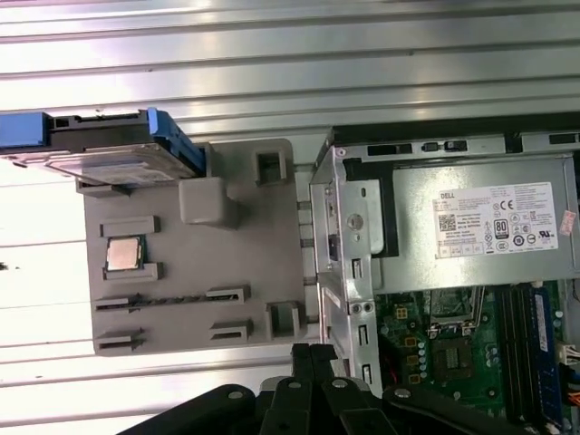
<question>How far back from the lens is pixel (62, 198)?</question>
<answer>37.3 cm</answer>
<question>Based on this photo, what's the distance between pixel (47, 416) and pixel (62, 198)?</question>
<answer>22.4 cm</answer>
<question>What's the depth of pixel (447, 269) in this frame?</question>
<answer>22.1 cm</answer>
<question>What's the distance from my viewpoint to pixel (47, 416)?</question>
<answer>36.5 cm</answer>
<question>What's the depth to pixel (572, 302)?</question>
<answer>36.9 cm</answer>
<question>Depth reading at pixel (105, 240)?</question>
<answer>36.3 cm</answer>
